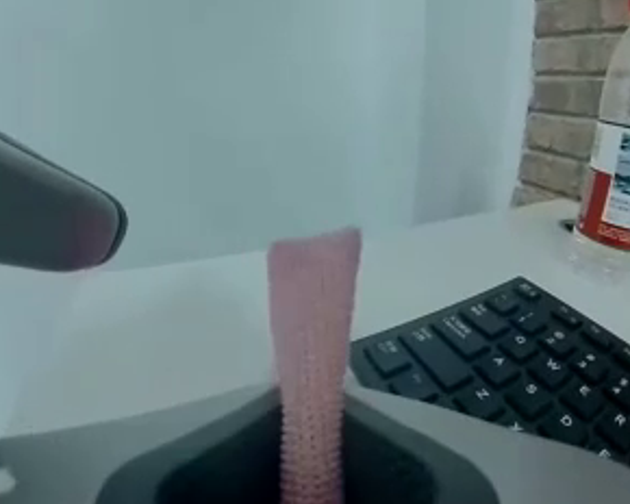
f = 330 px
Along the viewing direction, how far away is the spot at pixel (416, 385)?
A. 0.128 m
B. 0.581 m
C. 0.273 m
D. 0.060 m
A
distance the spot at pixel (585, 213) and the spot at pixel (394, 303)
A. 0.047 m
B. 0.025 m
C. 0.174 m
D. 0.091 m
C
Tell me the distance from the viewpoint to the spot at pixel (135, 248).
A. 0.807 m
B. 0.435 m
B
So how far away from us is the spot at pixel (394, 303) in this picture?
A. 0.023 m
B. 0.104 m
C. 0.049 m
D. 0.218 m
D
